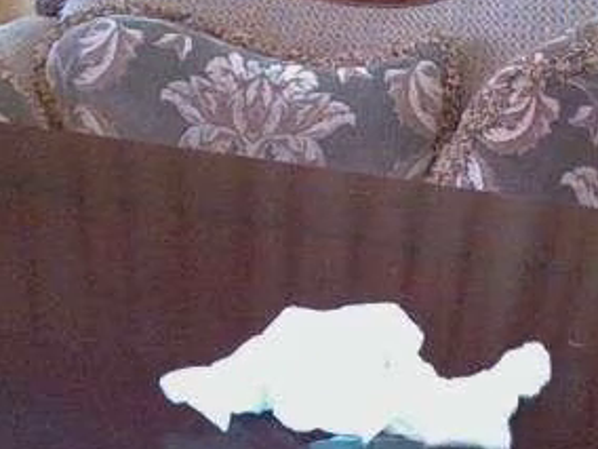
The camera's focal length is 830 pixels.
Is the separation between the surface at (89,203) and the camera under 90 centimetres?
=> Yes.
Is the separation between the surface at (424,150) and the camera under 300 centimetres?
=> Yes.
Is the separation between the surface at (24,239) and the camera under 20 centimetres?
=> No.
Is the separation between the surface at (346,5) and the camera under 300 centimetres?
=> Yes.
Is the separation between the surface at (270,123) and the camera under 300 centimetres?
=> Yes.
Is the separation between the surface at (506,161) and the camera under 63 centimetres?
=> No.
